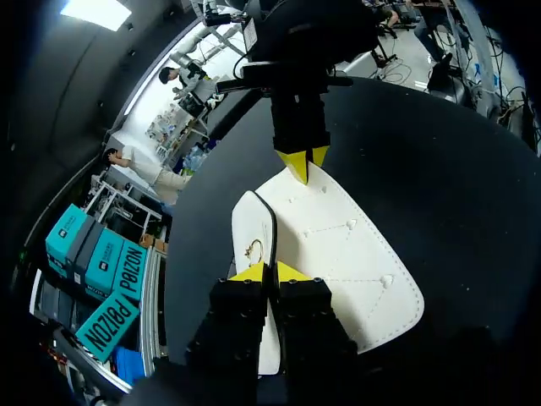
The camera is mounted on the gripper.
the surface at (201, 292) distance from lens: 0.28 meters.
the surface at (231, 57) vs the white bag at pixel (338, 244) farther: The surface at (231, 57).
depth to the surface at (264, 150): 0.38 meters.
